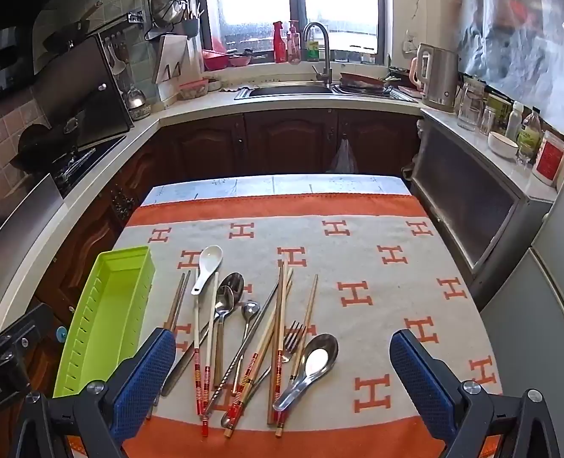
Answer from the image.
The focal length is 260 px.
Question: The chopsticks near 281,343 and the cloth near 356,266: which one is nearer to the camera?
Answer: The chopsticks is in front.

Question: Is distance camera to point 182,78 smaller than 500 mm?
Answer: Nope.

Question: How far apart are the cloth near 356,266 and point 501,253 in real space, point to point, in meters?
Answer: approx 0.512 m

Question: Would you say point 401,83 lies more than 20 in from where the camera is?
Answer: Yep.

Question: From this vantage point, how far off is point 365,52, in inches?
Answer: It's about 49.5 in away.

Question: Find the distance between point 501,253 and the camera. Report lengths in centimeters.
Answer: About 53.8 cm.

